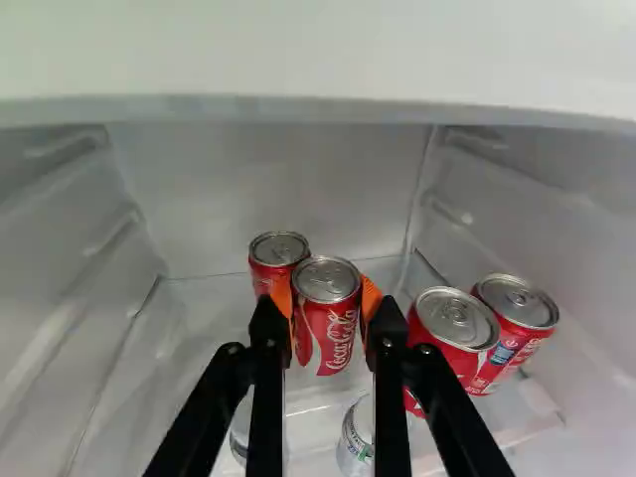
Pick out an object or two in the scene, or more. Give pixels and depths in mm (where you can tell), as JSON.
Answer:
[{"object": "clear shelf", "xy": [214, 318]}, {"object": "upright red soda can", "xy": [327, 322], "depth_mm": 164}, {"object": "white ledge", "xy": [318, 108]}]

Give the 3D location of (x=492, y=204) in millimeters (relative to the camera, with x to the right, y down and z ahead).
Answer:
(174, -46, 248)

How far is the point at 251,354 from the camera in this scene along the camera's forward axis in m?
0.125

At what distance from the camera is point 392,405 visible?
97 mm

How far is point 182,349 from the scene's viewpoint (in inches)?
13.09

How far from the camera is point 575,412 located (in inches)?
7.39

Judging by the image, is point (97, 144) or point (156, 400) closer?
point (97, 144)

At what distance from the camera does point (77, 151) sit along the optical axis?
0.660ft

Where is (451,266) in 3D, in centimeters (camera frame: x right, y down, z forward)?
(16.4, 2.5, 31.4)

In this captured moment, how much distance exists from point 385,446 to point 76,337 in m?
0.238

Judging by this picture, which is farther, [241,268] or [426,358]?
[241,268]

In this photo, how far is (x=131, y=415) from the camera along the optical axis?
0.228 meters

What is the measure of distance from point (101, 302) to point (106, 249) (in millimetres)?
50

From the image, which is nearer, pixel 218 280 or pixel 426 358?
pixel 426 358

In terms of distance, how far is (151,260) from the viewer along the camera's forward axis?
29.8cm

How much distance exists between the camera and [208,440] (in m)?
0.093

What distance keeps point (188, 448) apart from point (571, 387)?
277 millimetres

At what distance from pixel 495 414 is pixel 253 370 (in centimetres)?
23.0
